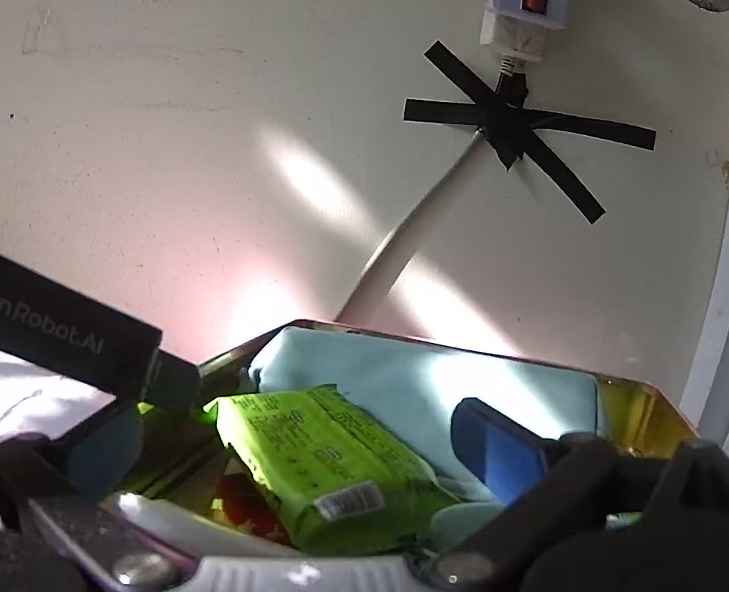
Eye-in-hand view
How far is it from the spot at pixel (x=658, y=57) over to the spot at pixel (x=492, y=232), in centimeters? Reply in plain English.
Measured point to point, the spot at pixel (x=658, y=57) and the spot at pixel (x=492, y=232) are 24.6 cm apart.
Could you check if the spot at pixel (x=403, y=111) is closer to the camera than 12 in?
No
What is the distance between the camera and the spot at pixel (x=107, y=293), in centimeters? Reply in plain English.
The range from the camera to the spot at pixel (x=107, y=293) is 48.4 cm.
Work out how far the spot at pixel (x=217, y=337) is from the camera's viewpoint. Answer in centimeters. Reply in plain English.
The spot at pixel (x=217, y=337) has a depth from the camera of 49.5 cm.
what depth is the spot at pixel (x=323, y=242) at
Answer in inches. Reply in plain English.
Relative to the camera, the spot at pixel (x=323, y=242) sits at a depth of 18.6 in.
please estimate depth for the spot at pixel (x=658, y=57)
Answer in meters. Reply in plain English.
The spot at pixel (x=658, y=57) sits 0.433 m from the camera.
